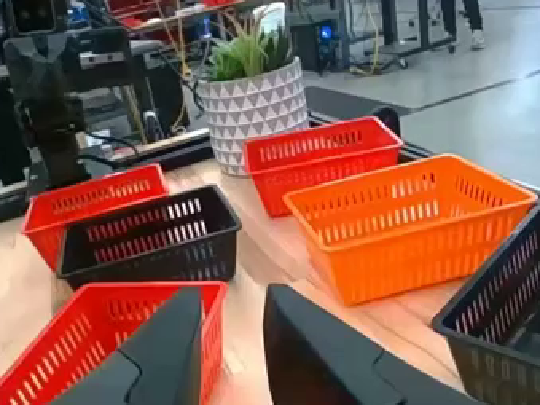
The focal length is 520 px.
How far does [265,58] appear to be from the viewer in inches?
26.52

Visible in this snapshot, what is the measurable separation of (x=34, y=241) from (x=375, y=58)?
135.13 inches

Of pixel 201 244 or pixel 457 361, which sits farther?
pixel 201 244

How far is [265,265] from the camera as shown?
45.5 cm

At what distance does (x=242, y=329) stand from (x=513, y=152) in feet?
7.14

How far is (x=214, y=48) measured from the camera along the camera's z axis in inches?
26.97

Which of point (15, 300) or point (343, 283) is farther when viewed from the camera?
point (15, 300)

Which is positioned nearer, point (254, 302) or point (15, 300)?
point (254, 302)

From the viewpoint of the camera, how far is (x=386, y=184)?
0.48 meters

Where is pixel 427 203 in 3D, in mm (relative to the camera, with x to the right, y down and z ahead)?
(136, 1, 484)

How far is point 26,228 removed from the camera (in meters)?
0.51

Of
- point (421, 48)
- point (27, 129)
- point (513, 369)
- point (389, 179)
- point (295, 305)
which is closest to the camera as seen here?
point (295, 305)

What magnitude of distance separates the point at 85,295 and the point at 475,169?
321mm

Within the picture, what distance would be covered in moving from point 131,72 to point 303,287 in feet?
0.98

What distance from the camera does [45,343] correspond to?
0.32 meters

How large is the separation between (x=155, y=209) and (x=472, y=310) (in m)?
0.32

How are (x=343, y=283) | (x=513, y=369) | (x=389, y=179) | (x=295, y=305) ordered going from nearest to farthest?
(x=295, y=305), (x=513, y=369), (x=343, y=283), (x=389, y=179)

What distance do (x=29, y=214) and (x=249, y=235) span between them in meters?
0.25

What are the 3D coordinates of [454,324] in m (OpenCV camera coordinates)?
(0.097, 0.066, 0.294)

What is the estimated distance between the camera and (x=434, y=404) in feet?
0.20

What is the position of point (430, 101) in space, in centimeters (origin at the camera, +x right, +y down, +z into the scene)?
(82.5, -53.0, 289.8)

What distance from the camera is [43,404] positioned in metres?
0.30

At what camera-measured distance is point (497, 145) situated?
2.36m
